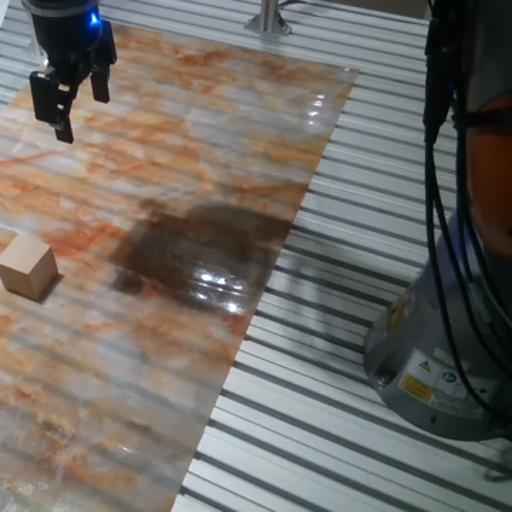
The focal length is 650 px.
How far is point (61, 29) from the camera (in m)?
0.704
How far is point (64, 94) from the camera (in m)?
0.762
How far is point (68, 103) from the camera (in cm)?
76.8
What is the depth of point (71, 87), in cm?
75.8
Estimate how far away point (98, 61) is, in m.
0.790
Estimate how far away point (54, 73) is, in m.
0.736
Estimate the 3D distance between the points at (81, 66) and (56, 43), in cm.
4.5
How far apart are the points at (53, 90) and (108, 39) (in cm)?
12.4
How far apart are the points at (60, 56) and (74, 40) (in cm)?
2.6
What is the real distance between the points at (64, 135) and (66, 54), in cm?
9.9
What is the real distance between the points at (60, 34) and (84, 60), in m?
0.065
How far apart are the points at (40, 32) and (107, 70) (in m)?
0.122
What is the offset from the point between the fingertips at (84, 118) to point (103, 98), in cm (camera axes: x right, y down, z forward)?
2.1, -3.0, 2.1
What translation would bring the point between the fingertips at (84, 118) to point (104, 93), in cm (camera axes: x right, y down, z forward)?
2.4, -3.6, 1.3
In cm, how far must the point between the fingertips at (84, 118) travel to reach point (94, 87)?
4.7
